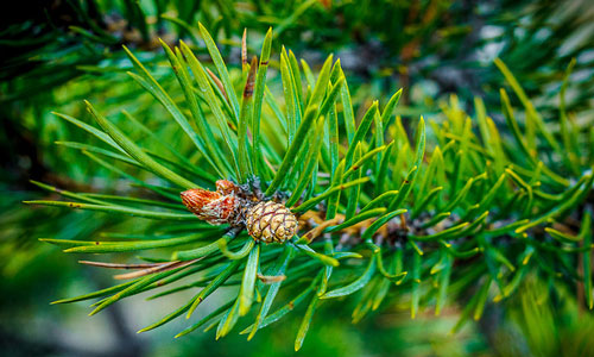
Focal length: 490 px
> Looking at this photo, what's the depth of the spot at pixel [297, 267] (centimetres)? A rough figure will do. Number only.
12
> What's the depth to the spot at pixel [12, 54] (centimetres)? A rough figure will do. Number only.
12
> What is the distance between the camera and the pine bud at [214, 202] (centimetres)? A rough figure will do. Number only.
9
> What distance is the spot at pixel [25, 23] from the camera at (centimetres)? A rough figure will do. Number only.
12
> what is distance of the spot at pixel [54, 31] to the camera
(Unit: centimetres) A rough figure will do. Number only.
13
